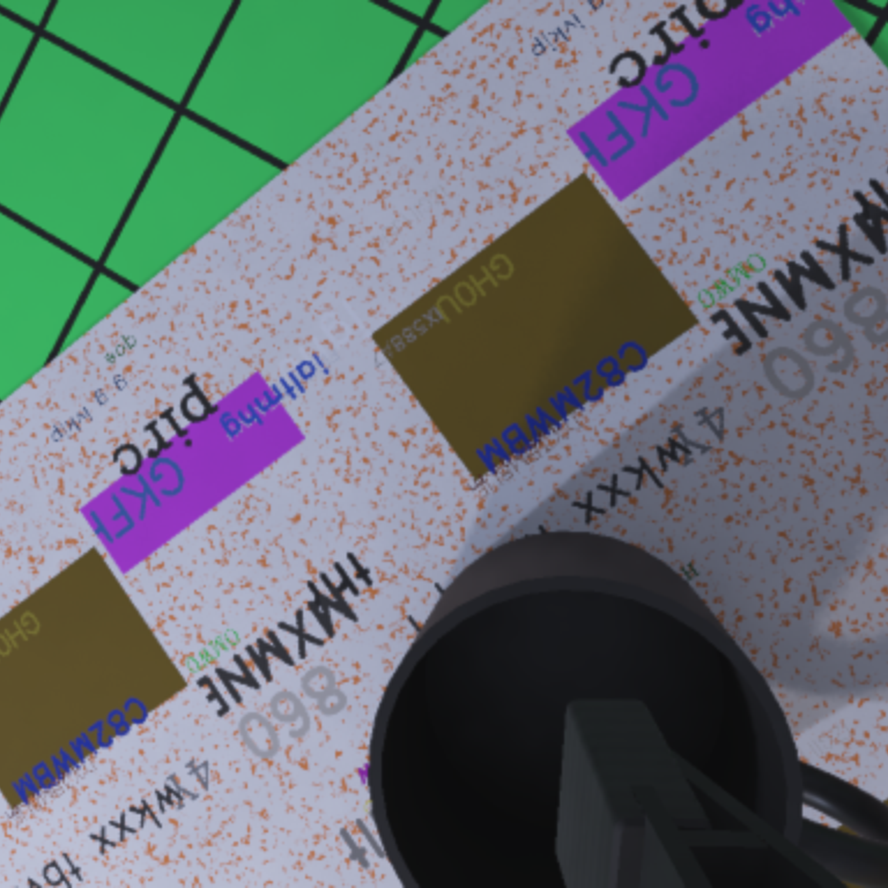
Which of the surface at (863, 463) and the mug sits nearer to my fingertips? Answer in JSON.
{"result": "mug"}
